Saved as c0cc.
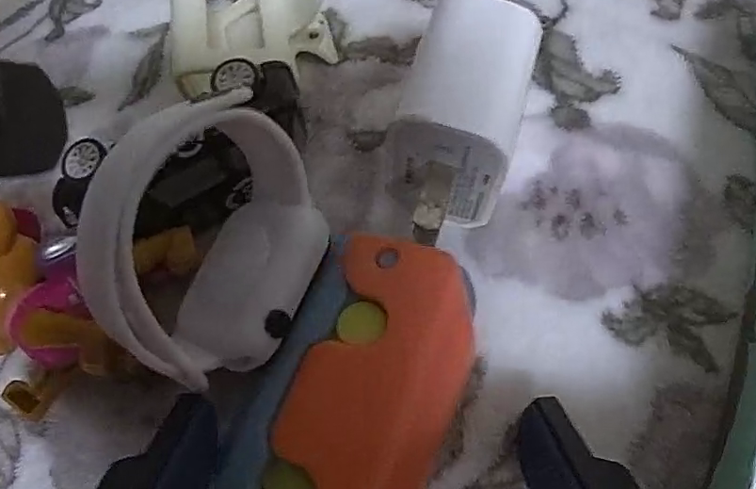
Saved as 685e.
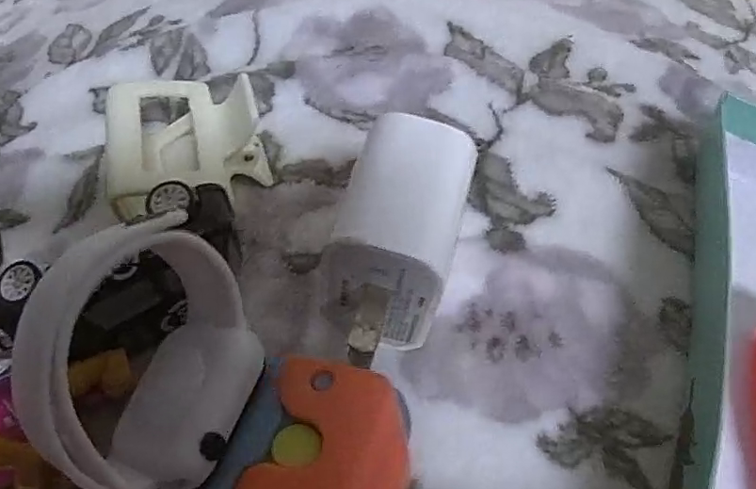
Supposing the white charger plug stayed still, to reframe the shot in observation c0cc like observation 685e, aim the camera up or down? up
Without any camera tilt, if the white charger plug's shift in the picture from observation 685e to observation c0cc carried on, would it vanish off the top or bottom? top
